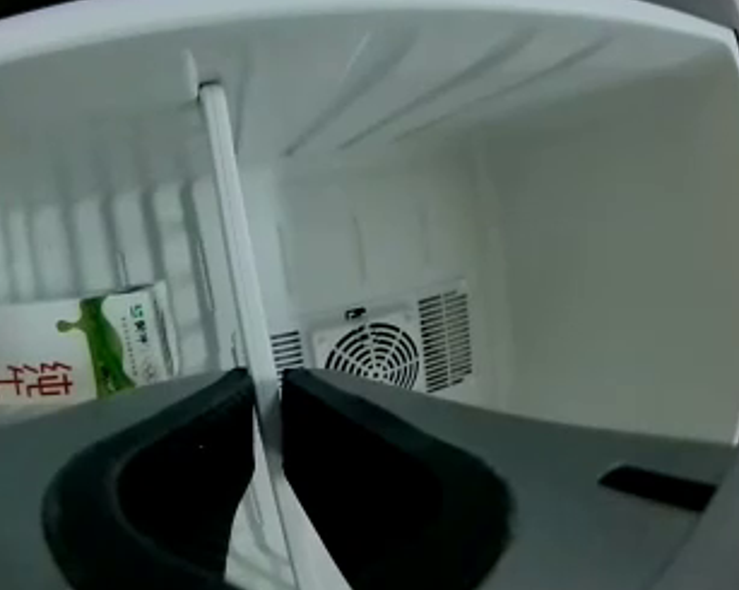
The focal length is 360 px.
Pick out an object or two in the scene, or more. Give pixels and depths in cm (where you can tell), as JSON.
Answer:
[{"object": "shelf", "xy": [227, 229]}, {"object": "milk carton", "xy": [49, 355], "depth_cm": 12.3}]

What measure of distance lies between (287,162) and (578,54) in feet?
0.629

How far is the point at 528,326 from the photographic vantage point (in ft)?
1.077

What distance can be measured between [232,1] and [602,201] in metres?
0.252

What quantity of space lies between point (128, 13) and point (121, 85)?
42 mm

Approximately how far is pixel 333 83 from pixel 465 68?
1.97 inches

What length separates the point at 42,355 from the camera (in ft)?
0.399

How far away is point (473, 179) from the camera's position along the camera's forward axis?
1.022 feet

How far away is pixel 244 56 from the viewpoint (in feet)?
0.254

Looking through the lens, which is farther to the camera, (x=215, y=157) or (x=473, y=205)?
(x=473, y=205)

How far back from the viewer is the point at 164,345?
14.2cm

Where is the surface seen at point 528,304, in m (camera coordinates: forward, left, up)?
(0.321, -0.136, -0.012)

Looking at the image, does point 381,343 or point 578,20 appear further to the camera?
point 381,343

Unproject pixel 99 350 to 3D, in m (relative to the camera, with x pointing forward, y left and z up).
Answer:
(0.131, 0.111, -0.030)

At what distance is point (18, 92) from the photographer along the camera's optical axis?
0.055 meters

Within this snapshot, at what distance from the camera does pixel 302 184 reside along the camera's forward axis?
0.256 m

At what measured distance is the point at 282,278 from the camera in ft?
0.883

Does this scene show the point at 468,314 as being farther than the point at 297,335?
Yes
